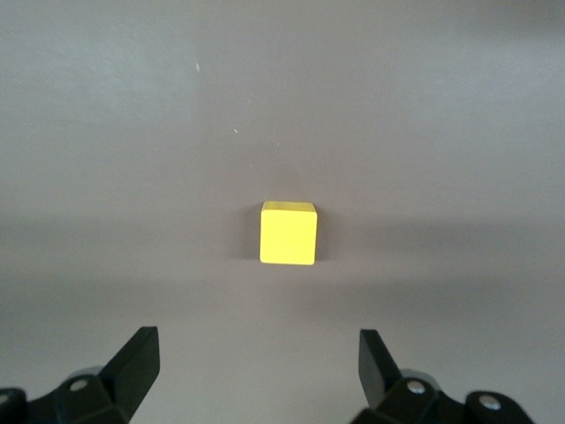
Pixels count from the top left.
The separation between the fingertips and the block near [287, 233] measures 14.5 cm.
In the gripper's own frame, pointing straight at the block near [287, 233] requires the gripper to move up.
